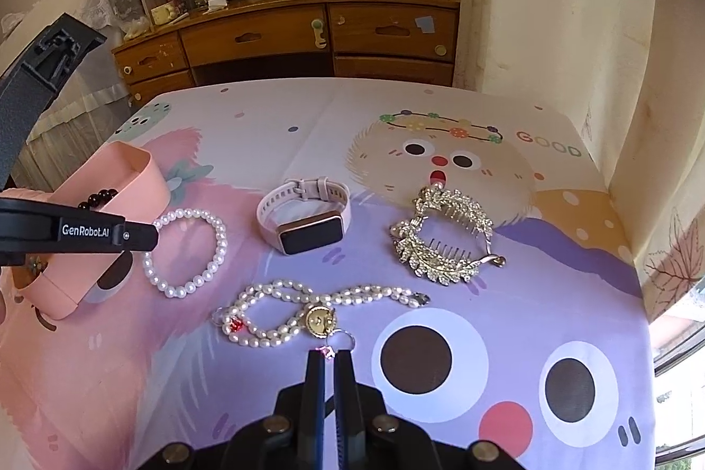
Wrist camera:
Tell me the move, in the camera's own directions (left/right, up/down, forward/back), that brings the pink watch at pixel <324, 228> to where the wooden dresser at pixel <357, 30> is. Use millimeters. right: 80, up: 615, forward: 468
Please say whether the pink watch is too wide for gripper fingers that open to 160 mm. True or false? False.
